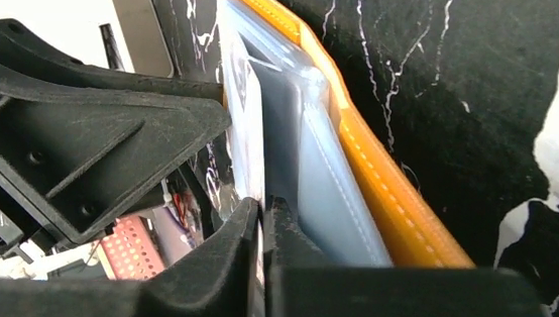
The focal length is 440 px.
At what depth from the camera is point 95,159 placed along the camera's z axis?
7.05 inches

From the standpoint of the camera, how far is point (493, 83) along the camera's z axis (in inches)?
3.15

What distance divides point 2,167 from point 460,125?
0.167m

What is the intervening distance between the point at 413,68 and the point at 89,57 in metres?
0.636

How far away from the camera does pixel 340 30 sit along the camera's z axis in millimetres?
119

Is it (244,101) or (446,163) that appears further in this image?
(244,101)

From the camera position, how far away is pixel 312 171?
11.2 cm

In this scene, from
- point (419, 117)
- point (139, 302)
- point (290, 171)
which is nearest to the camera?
point (139, 302)

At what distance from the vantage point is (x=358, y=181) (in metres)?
0.100

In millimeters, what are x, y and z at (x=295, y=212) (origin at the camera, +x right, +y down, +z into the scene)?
(5, 16, 129)

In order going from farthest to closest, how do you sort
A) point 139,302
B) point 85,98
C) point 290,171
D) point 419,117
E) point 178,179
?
point 178,179 > point 85,98 > point 290,171 > point 419,117 > point 139,302

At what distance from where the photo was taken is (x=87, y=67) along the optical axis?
0.211m

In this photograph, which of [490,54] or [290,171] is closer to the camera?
[490,54]

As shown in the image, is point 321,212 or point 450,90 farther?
point 321,212

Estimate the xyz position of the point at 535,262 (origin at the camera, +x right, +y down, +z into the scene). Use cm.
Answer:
(4.9, 2.0, 8.3)

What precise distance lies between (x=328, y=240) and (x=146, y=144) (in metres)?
0.106

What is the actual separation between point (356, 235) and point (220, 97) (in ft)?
0.398

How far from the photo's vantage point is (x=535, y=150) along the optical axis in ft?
0.251

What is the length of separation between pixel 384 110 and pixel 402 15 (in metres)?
0.024

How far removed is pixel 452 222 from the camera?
10.0 cm

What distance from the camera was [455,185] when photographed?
0.315ft

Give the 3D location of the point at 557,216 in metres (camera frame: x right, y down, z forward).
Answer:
(0.049, 0.010, 0.076)
